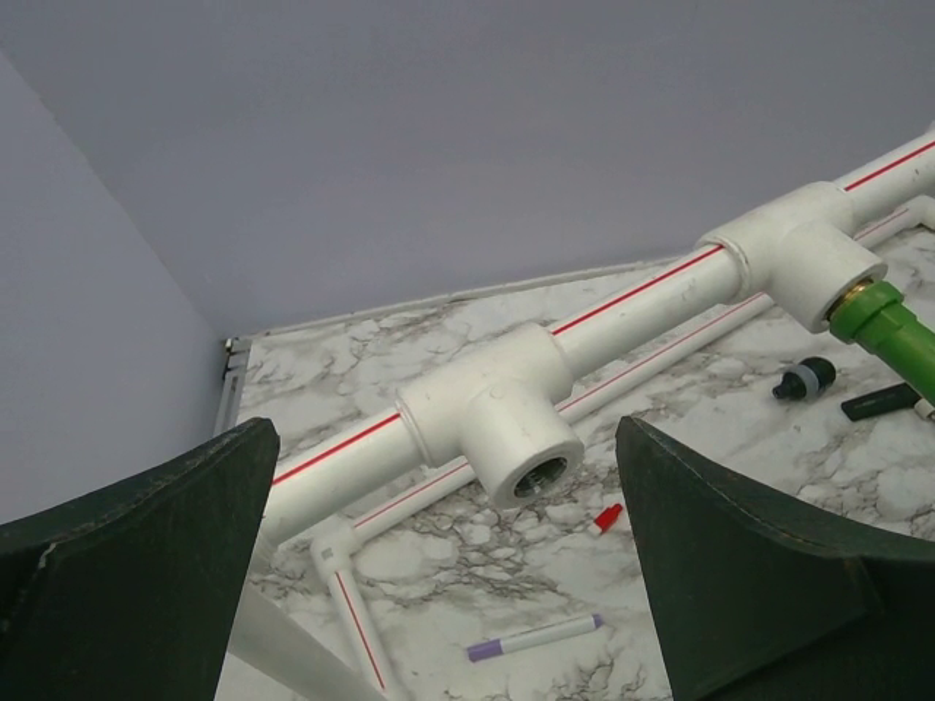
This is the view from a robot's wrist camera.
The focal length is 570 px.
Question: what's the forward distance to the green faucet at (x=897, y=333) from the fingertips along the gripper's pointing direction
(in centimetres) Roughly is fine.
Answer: 6 centimetres

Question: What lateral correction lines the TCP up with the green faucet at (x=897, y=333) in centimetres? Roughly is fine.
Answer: right by 17 centimetres

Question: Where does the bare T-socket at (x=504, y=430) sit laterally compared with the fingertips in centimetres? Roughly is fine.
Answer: right by 2 centimetres

